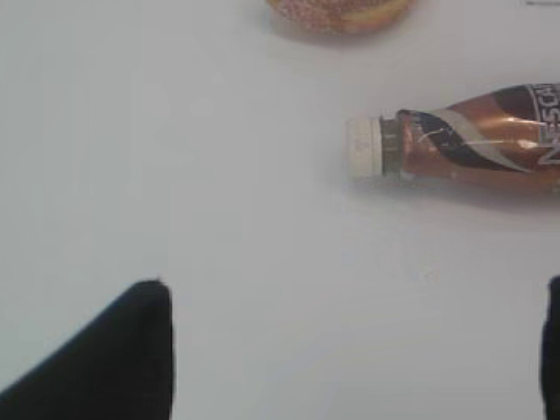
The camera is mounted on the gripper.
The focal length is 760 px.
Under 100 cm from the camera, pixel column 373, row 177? yes
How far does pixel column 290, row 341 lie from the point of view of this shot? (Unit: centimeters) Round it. around 38 cm
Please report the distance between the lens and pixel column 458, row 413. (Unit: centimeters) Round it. around 35 cm
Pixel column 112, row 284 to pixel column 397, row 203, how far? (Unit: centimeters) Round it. around 15 cm
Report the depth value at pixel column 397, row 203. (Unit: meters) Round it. around 0.41 m
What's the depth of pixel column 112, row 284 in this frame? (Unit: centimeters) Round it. around 40 cm
